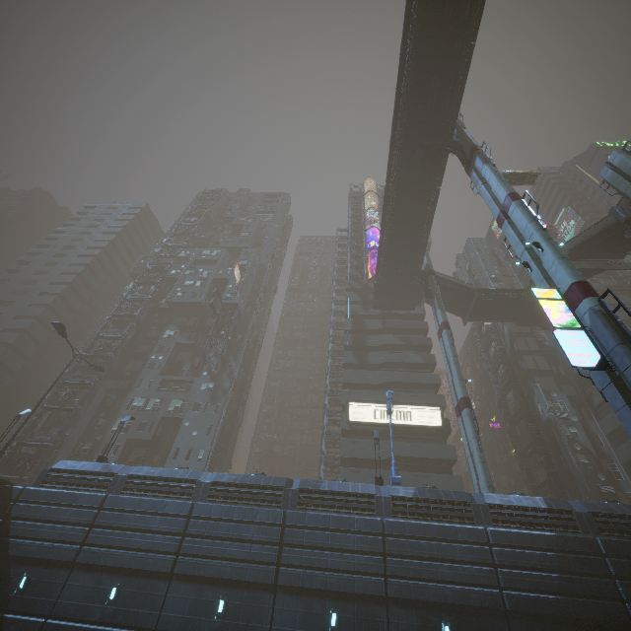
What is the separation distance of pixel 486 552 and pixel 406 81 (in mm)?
35185

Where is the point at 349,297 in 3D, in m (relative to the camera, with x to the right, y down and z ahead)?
(5.41, -2.90, 50.19)

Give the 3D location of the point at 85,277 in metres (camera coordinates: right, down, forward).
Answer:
(-46.70, -7.70, 64.00)

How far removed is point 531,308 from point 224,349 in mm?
41294

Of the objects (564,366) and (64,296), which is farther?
(64,296)

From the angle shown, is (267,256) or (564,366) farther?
(267,256)

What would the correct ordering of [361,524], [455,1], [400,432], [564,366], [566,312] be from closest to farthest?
[566,312] < [361,524] < [455,1] < [400,432] < [564,366]

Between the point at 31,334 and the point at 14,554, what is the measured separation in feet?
155

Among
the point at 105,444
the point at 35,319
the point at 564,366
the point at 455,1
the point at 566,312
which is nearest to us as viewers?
the point at 566,312

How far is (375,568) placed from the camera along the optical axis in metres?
17.6

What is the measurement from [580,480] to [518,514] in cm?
1688

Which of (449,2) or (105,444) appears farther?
(105,444)

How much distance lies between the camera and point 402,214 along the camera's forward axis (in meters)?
36.0

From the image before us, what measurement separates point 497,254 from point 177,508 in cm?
6110

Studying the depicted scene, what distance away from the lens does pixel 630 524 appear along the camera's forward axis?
749 inches

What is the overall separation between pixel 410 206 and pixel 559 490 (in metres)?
32.5

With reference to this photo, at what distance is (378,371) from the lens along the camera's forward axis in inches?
1586

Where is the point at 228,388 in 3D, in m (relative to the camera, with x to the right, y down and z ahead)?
(-11.78, 9.92, 42.59)

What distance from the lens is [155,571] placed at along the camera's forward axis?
17938 mm

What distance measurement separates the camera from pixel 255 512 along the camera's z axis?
777 inches

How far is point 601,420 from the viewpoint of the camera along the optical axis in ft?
114

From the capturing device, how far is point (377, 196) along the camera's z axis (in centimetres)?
6744

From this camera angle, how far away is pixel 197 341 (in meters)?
49.6
